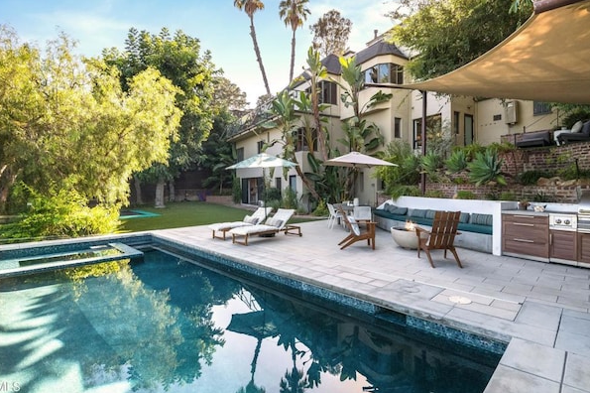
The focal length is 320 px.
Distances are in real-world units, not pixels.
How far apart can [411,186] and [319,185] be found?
235 inches

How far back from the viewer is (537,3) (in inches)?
104

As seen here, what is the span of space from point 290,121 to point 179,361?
1262cm

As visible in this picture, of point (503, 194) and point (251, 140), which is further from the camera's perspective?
point (251, 140)

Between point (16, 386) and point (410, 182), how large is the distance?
11.0 metres

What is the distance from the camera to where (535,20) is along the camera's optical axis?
308 cm

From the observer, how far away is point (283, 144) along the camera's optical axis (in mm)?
17484

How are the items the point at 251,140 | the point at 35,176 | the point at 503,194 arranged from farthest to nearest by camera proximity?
the point at 251,140 > the point at 35,176 > the point at 503,194

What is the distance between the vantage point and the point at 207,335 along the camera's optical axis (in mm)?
4561

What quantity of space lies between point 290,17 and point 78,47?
58.2 ft

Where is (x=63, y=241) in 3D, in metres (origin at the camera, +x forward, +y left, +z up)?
(8.94, 6.37, -1.24)

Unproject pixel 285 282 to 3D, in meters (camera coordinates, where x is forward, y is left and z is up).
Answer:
(6.08, 0.19, -1.61)

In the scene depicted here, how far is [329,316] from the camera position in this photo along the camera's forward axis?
4.92 m

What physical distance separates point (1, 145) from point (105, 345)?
9005mm

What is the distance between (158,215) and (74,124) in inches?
314

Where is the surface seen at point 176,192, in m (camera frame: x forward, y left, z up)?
(26.48, 9.74, 0.37)

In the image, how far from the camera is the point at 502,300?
431 centimetres

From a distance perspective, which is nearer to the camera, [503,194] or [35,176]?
[503,194]

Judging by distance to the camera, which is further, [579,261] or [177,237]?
[177,237]

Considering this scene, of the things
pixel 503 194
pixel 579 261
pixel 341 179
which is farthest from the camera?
pixel 341 179

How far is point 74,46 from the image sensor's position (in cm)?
950

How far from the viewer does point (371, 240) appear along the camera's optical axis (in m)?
8.29

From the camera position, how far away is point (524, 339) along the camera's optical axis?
10.6ft
